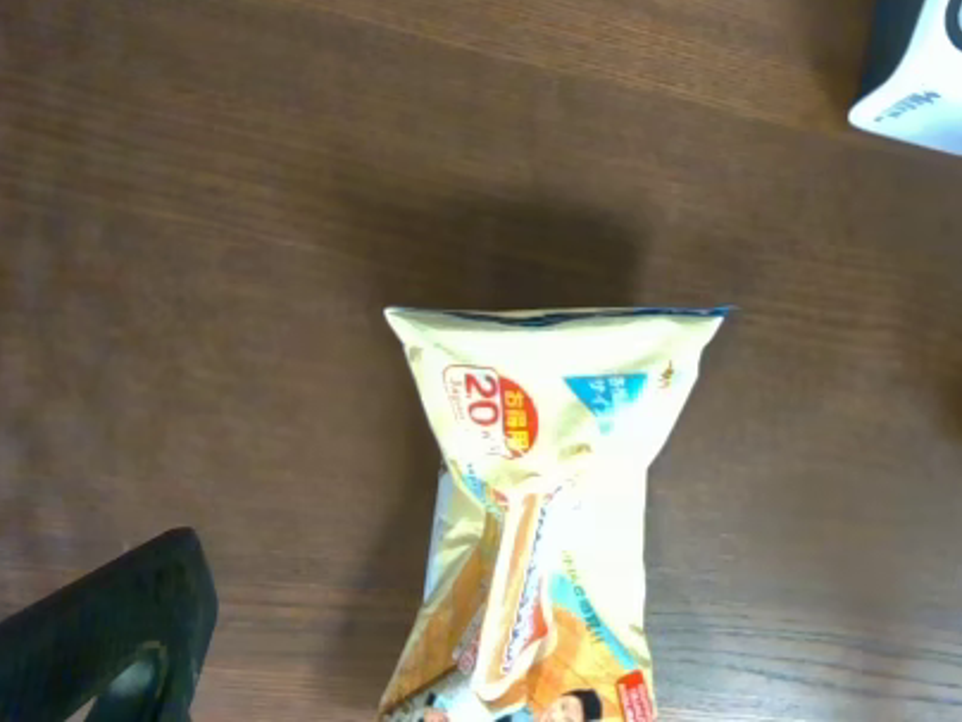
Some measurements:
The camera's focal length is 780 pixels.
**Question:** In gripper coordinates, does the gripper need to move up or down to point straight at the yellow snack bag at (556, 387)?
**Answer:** Go down.

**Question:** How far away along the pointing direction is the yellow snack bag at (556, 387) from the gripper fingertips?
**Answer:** Something like 170 mm.

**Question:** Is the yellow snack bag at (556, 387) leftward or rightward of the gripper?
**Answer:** Left, as far as I can tell.

